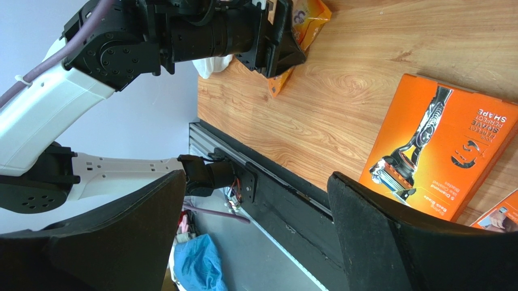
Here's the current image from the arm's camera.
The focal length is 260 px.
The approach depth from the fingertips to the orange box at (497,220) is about 7 mm.
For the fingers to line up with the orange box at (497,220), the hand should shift 203 mm to the right.
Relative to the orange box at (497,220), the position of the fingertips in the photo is higher.
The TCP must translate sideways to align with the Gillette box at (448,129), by 179 mm to the right.
